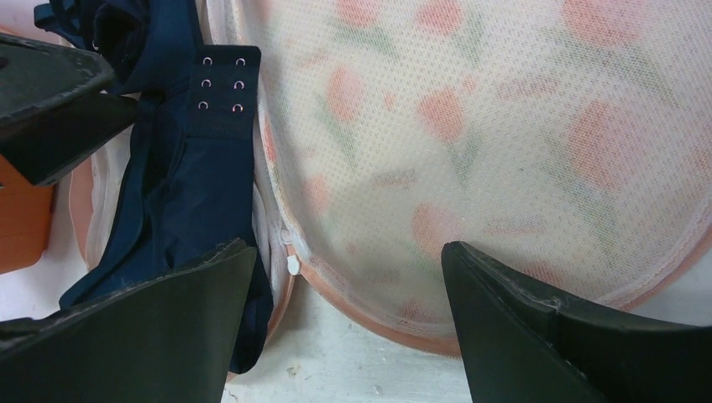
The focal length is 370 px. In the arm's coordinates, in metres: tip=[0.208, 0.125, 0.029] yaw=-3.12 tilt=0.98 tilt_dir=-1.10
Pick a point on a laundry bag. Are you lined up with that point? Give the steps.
Laundry bag: at (493, 125)
Spot straight below the gripper: (379, 238)
Error right in the picture ≈ 0.051 m
Error up in the picture ≈ 0.049 m
Picture right, in the arm's axes = (cos(yaw), sin(yaw)) = (cos(-3.12), sin(-3.12)) = (-1.000, -0.022)
Picture up, in the arm's axes = (-sin(yaw), cos(yaw)) = (0.022, -1.000)
Move = error right × picture right + error up × picture up = 0.051 × (-1.000, -0.022) + 0.049 × (0.022, -1.000) = (-0.050, -0.050) m
Goal = tip + move = (0.208, 0.125) + (-0.050, -0.050) = (0.158, 0.075) m
Length of the move = √((-0.050)² + (-0.050)²) = 0.071 m
Lined up (within 0.02 m)? 0.071 ≥ 0.02, so no
